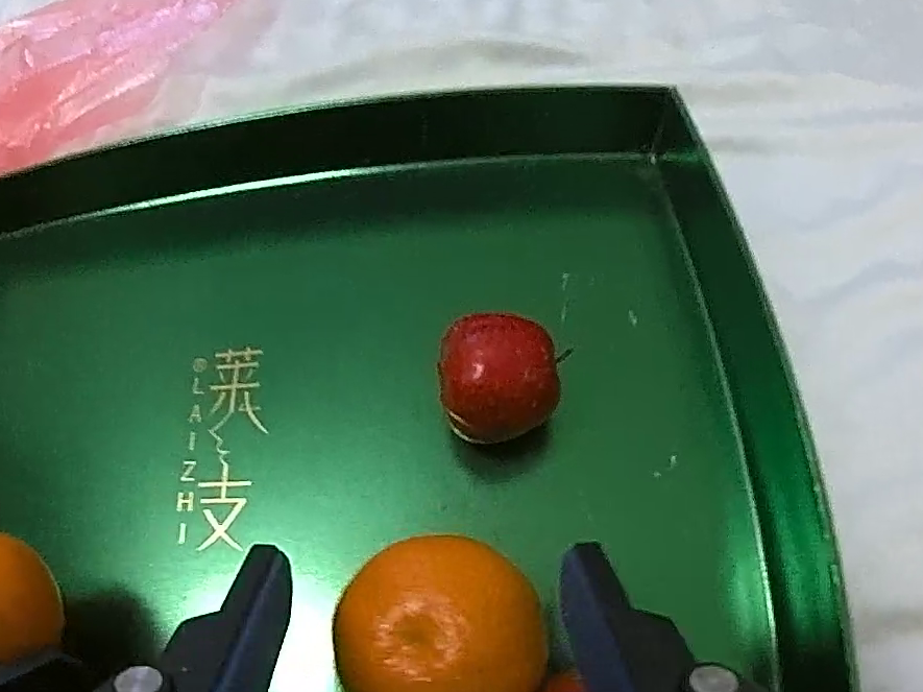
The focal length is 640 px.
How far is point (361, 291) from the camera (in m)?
0.198
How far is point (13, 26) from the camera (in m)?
0.324
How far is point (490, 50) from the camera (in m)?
0.247
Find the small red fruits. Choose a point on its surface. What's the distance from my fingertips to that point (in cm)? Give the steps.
Where the fingertips would meet: at (431, 569), depth ≈ 12.9 cm
Small red fruits: at (499, 389), depth ≈ 14.7 cm
Forward = object depth - fingertip depth = 14.7 - 12.9 = 1.8 cm
Right of the fingertips ≈ 1.5 cm
Down from the fingertips ≈ -3.7 cm
Distance = √(forward² + right² + down²) = √(1.8² + 1.5² + (-3.7)²) = 4.4 cm
